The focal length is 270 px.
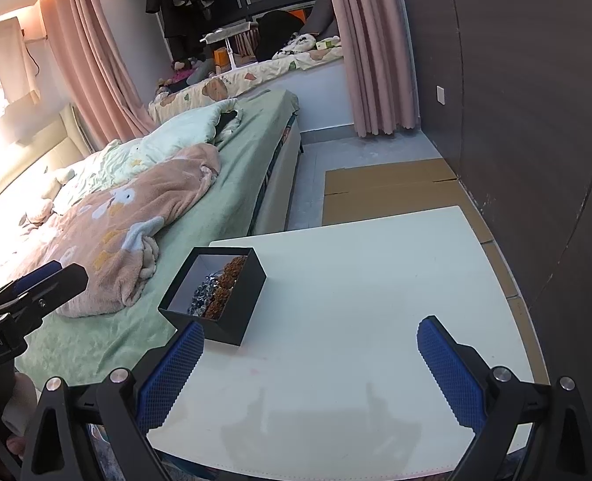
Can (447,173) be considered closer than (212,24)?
Yes

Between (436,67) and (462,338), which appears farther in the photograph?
(436,67)

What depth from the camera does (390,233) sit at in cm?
39.4

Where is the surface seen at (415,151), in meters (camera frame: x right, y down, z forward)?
(0.710, -0.532, 1.440)

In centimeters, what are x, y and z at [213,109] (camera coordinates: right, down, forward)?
(-34.0, -53.1, 97.5)

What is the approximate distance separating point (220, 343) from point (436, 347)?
11.80 inches

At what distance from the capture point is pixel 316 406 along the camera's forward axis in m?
0.24

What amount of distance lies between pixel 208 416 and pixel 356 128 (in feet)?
5.76

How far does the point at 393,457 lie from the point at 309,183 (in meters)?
1.38

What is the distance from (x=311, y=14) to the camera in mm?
1515

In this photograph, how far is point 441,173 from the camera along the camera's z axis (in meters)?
1.22

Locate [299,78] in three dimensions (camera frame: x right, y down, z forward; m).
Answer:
(0.014, -1.060, 1.548)

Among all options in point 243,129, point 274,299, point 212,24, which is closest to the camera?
point 274,299

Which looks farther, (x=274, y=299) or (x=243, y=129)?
(x=243, y=129)

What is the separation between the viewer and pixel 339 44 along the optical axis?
4.483ft

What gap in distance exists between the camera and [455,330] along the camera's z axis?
251 millimetres

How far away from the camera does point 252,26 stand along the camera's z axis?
150.8 centimetres

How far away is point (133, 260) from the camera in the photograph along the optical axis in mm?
459

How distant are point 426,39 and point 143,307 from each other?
5.347 feet

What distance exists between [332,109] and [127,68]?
1.69 m

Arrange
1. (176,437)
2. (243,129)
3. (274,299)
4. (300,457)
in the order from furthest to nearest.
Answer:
(243,129), (274,299), (176,437), (300,457)

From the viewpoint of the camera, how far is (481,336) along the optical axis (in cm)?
23.2

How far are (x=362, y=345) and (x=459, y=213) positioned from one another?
266 millimetres
